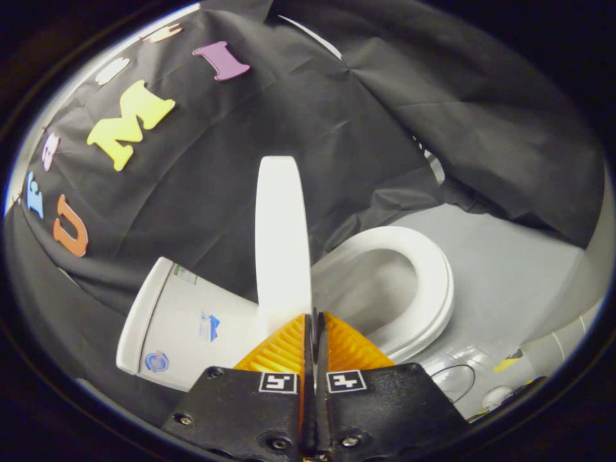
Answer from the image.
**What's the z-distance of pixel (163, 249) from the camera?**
approx. 796 millimeters

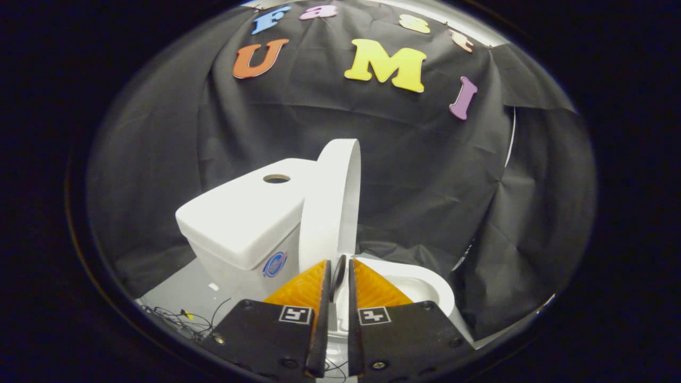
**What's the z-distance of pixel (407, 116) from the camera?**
approx. 726 millimeters

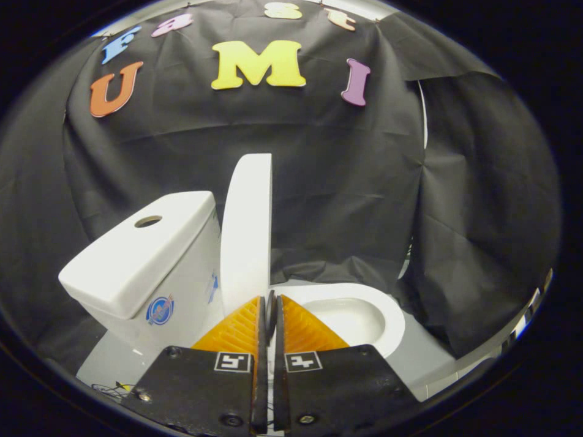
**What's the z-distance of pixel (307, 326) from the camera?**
approx. 96 millimeters

